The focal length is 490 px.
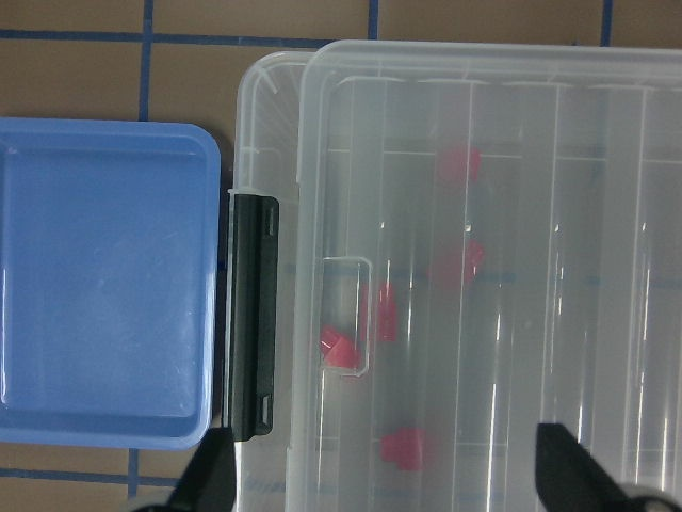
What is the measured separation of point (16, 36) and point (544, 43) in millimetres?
556

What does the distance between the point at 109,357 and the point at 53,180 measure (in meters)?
0.197

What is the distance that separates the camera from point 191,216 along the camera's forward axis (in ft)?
1.713

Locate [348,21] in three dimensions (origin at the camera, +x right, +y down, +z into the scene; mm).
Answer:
(5, -247, 516)

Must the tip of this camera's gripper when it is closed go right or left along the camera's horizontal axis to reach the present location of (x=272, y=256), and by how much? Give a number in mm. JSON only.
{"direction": "left", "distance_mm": 64}

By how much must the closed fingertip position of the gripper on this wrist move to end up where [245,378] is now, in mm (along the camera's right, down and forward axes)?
(-81, 27, 187)

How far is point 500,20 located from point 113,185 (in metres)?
0.440

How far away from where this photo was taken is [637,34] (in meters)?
0.511

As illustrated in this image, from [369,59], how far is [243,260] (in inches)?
6.33

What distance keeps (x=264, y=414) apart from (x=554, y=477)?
254 millimetres

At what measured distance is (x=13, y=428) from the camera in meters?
0.511

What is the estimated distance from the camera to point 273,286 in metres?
0.357

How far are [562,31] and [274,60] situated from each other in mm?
341

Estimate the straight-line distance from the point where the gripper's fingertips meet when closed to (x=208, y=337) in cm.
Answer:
37.6

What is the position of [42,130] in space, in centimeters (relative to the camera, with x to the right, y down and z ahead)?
(-30.6, -12.9, 50.0)

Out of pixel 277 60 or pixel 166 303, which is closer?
pixel 277 60

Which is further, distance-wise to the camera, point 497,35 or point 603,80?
point 497,35

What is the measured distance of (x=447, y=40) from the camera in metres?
0.515

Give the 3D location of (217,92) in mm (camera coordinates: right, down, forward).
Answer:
(-132, -174, 520)

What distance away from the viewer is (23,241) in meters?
0.527

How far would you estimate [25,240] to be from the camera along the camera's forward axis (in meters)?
0.527

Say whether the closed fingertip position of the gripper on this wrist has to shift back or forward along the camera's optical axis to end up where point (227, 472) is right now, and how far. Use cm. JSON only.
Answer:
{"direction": "back", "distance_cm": 2.3}

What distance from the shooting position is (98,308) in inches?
20.79

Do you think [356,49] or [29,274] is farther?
[29,274]

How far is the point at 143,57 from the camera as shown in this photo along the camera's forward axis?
52.0cm
